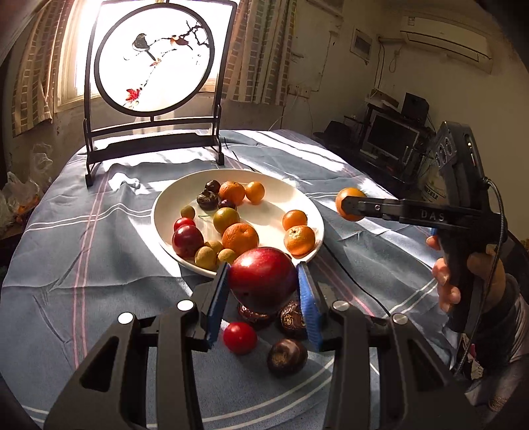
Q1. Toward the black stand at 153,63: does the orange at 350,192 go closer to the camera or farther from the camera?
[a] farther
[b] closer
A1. a

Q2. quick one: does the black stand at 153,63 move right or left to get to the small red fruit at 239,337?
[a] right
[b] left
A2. a

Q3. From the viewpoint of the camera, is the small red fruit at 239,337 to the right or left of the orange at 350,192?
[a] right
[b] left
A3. b

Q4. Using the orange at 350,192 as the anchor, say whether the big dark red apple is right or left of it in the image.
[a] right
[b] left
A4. b

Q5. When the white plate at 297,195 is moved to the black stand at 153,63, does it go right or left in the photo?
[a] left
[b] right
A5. a

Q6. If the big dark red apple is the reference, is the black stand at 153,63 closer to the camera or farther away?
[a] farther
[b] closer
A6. a

